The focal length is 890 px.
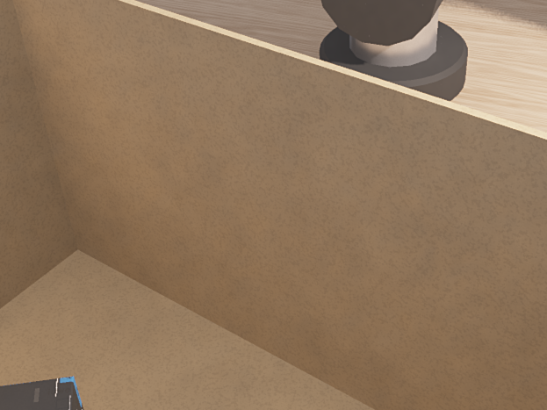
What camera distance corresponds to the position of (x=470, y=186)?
0.38 m

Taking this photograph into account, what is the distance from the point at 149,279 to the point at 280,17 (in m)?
0.40

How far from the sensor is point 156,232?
55.3cm

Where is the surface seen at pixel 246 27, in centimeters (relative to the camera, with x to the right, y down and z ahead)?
(-2.7, -17.7, 88.6)

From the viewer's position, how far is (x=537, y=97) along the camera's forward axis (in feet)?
2.49

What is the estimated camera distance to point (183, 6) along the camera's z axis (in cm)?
93.0

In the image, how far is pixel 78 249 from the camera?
633 mm

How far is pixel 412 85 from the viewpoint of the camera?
726 mm

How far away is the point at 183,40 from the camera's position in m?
0.44

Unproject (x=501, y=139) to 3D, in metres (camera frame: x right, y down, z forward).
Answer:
(0.091, -0.026, 0.351)

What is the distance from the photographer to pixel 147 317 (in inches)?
22.75

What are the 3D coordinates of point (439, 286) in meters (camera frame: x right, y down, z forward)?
(0.079, 0.039, 0.421)

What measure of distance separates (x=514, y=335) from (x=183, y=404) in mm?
208

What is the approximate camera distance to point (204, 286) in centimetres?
55.4

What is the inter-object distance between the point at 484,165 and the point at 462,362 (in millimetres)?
121

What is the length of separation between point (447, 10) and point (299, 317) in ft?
1.61

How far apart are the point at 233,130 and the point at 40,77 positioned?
0.15 meters
